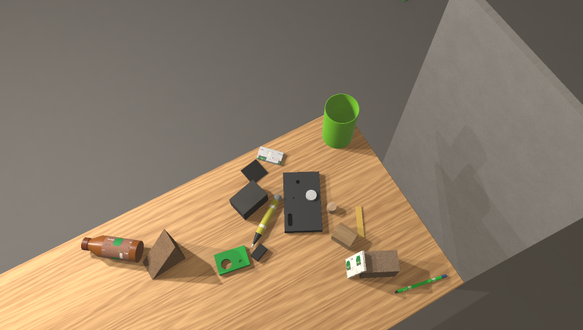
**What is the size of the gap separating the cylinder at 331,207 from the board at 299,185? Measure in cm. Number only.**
1.4

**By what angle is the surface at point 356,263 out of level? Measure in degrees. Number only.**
70

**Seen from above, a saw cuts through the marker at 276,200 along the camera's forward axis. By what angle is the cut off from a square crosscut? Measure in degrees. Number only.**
64

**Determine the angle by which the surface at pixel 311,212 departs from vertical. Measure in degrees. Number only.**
90

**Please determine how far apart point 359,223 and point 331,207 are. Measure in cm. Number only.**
8.1

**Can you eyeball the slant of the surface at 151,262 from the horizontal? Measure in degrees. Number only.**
51

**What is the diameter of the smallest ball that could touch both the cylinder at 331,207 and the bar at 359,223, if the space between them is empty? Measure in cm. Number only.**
4.8

